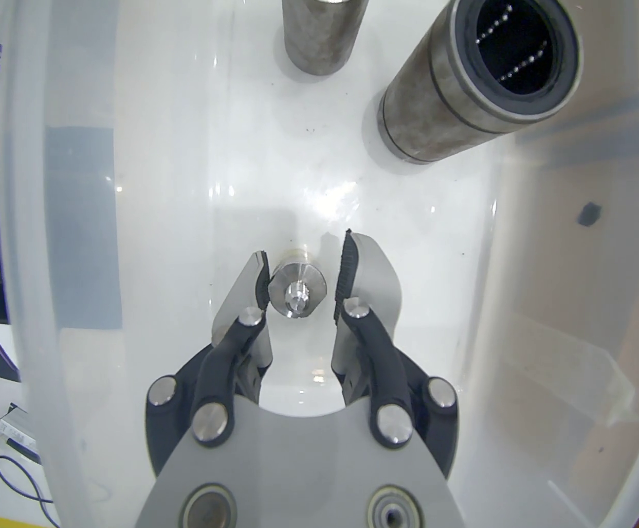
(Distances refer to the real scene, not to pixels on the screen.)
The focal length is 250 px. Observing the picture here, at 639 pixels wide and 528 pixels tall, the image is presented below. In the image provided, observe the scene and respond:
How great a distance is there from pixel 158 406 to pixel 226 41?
169mm

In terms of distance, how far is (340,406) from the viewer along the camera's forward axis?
170mm

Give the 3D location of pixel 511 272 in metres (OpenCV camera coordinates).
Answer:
(0.111, 0.005, 0.140)

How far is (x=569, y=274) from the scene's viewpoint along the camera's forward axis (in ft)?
0.350

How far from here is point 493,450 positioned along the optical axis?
0.162 meters

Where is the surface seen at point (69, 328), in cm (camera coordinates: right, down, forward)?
(-15.7, 4.1, 14.3)

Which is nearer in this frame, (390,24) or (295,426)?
(295,426)

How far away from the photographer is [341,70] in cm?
12.9

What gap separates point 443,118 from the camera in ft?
0.279

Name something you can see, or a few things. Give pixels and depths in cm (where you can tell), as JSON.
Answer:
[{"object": "plain steel cylinder", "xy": [322, 30], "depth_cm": 9.4}, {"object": "small upright metal stud", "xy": [298, 297]}, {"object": "ribbed linear bearing", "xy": [475, 80], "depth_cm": 6.9}]

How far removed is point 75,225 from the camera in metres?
0.132

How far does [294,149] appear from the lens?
13.5 centimetres

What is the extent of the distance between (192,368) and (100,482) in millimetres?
206

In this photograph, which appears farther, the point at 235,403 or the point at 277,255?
the point at 277,255

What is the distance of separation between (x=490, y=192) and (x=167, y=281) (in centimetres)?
20.3

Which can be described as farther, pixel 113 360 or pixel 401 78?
pixel 113 360

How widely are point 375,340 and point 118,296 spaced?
152mm

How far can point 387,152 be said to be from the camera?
13.9 cm
